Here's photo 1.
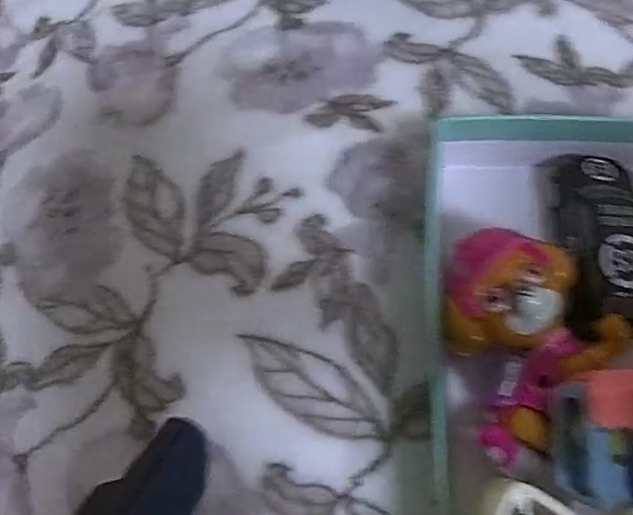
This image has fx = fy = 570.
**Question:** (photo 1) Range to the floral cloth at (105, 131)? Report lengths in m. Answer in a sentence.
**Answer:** The range from the camera to the floral cloth at (105, 131) is 0.254 m.

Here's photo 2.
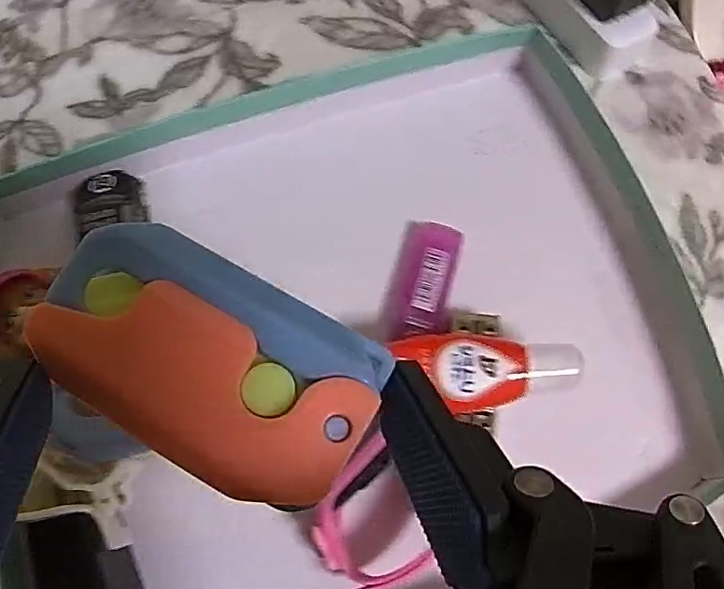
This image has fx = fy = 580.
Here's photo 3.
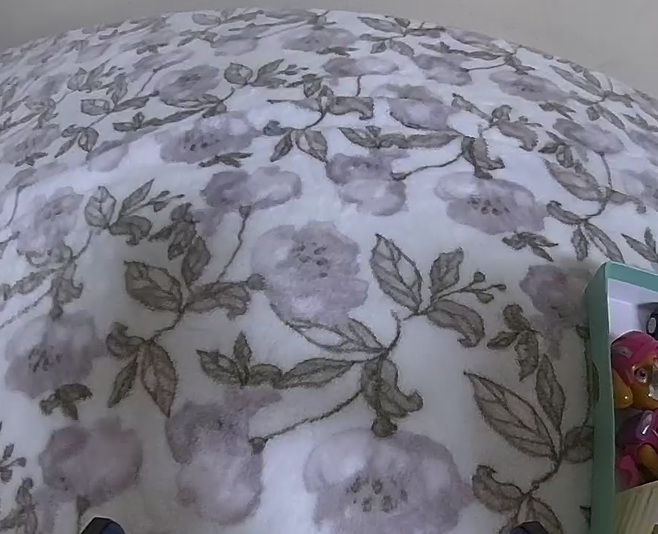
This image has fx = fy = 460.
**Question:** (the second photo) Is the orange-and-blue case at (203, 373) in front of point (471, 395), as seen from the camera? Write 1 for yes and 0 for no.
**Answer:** 1

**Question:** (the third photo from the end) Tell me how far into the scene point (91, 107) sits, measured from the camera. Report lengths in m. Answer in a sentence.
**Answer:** In camera coordinates, point (91, 107) has a depth of 0.261 m.

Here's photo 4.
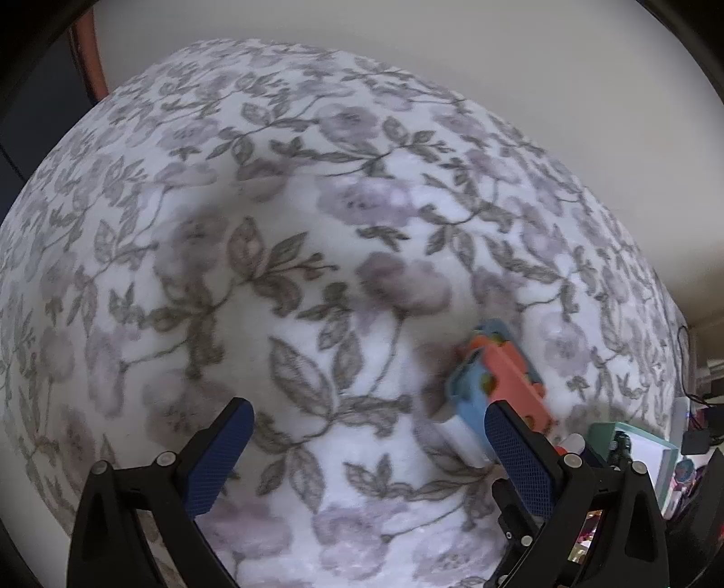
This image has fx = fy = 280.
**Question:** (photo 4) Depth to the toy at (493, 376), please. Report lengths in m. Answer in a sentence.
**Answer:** In camera coordinates, the toy at (493, 376) has a depth of 0.131 m.

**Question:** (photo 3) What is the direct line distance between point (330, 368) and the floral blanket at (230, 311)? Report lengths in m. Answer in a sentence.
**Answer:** The floral blanket at (230, 311) lies at a distance from point (330, 368) of about 0.064 m.

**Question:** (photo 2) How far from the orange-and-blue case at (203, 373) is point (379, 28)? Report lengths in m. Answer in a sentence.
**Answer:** The Euclidean distance from point (379, 28) to the orange-and-blue case at (203, 373) measures 0.249 m.

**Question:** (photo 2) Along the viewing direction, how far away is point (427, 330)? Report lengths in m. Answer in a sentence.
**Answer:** The distance between the lens and point (427, 330) is 0.225 m.

